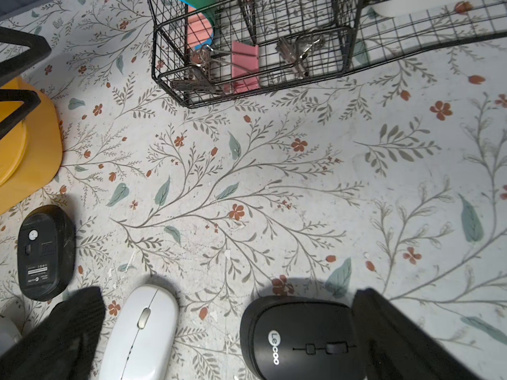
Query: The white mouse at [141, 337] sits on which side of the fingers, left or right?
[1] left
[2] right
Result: 1
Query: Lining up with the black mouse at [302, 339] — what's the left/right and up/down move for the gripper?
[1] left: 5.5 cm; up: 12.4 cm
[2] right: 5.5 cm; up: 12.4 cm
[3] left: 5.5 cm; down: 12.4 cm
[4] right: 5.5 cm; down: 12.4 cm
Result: 4
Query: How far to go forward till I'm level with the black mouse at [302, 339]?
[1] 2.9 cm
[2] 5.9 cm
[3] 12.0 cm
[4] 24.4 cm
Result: 2
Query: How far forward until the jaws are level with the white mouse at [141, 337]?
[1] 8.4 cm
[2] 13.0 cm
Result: 1
